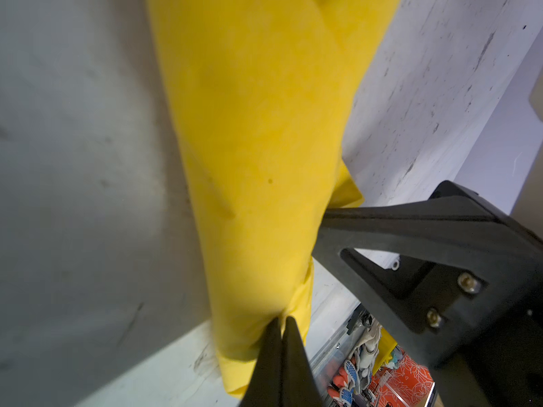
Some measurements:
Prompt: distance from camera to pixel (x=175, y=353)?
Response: 9 centimeters.

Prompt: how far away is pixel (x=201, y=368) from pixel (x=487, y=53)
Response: 30 centimeters.

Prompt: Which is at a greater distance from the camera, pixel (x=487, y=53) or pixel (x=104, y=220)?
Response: Pixel (x=487, y=53).

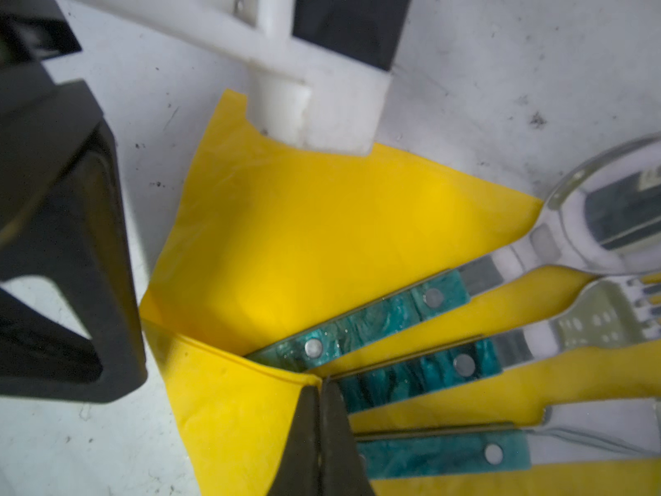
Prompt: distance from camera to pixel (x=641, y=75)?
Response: 12 centimeters.

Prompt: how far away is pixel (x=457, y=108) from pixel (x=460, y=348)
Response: 9 centimeters.

